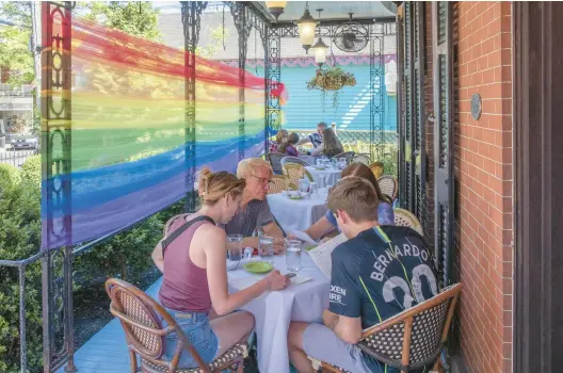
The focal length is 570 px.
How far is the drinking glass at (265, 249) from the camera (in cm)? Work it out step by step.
Edge pixels: (265, 235), (265, 260)
Physical span ≈ 14.4 cm
Span in pixels = 260 - 235 = 25 px
Distance = focal length · physical span / span in pixels = 570 · 14.4 / 25 = 328.3 cm
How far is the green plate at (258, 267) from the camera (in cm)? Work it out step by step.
Edge pixels: (243, 267), (273, 267)
Physical span ≈ 16.4 cm
Span in pixels = 273 - 243 = 30 px
Distance = focal length · physical span / span in pixels = 570 · 16.4 / 30 = 311.6 cm
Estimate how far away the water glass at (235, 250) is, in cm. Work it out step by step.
Edge pixels: (235, 235), (235, 269)
Physical span ≈ 18.7 cm
Span in pixels = 269 - 235 = 34 px
Distance = focal length · physical span / span in pixels = 570 · 18.7 / 34 = 313.5 cm
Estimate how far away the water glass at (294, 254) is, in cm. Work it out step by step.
Edge pixels: (293, 239), (292, 272)
Physical span ≈ 17.6 cm
Span in pixels = √((293 - 292)² + (272 - 239)²) = 33 px
Distance = focal length · physical span / span in pixels = 570 · 17.6 / 33 = 304.0 cm
